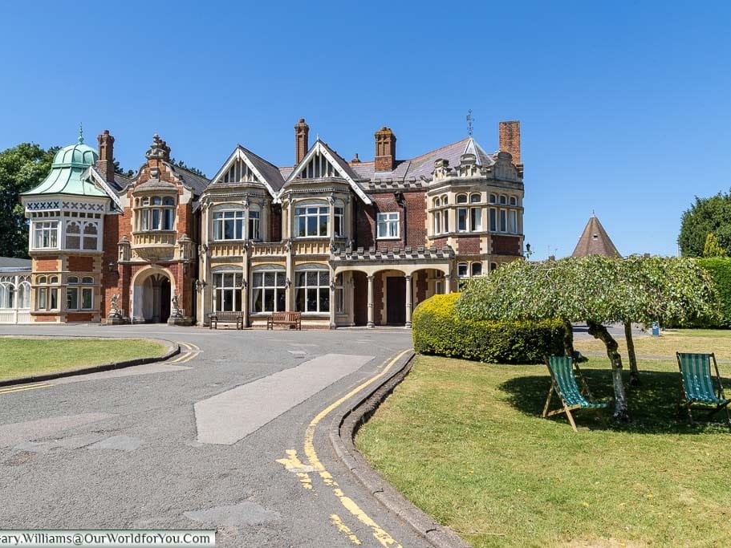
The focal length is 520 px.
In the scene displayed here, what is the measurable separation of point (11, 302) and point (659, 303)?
43425 mm

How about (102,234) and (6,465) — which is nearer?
(6,465)

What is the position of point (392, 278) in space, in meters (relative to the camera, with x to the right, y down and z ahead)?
(1.80, 0.31, 34.05)

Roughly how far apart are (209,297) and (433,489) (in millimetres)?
31232

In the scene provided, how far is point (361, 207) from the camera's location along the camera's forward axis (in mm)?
34717

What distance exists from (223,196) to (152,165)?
654 cm

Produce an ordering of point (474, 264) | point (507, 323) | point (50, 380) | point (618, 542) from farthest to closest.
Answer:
1. point (474, 264)
2. point (507, 323)
3. point (50, 380)
4. point (618, 542)

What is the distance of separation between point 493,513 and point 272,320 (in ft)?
90.3

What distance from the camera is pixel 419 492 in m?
5.21

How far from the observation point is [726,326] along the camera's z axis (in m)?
31.1

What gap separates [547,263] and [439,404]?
319 centimetres

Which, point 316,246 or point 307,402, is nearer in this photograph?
point 307,402

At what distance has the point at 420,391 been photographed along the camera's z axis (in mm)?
10670

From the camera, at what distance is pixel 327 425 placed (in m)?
7.60

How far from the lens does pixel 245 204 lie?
34137 mm

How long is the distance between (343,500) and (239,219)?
3121 centimetres

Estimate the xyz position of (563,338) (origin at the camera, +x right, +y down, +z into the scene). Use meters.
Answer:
(5.80, 1.90, 15.04)

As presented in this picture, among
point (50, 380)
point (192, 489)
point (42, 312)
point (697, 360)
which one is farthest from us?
point (42, 312)

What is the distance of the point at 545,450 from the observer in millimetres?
6958

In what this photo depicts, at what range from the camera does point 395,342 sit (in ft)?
70.1

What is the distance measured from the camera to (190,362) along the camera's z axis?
1440cm

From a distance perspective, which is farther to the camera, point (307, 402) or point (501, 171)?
point (501, 171)

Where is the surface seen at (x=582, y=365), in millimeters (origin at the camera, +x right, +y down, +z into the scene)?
(6225, 2615, 14689)
